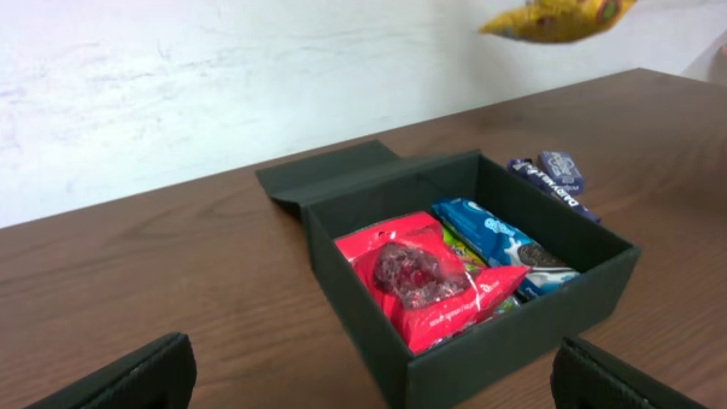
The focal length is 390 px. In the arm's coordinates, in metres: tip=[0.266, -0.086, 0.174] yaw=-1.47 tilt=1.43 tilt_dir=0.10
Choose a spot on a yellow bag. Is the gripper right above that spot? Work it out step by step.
Yellow bag: at (551, 22)
Going straight down, the gripper lands: below the image
Gap right in the image ≈ 0.190 m
Gap up in the image ≈ 0.390 m
Image right, in the arm's axes = (cos(yaw), sin(yaw)) = (cos(-1.47), sin(-1.47)) = (0.101, -0.995)
Image up, in the arm's axes = (-sin(yaw), cos(yaw)) = (0.995, 0.101)
Move = gap right × image right + gap up × image up = 0.190 × (0.101, -0.995) + 0.390 × (0.995, 0.101) = (0.407, -0.150) m
Target = tip + move = (0.266, -0.086) + (0.407, -0.150) = (0.673, -0.236) m
Distance to move = √(0.407² + (-0.150)²) = 0.434 m
Lined up (within 0.02 m)? 0.434 ≥ 0.02, so no
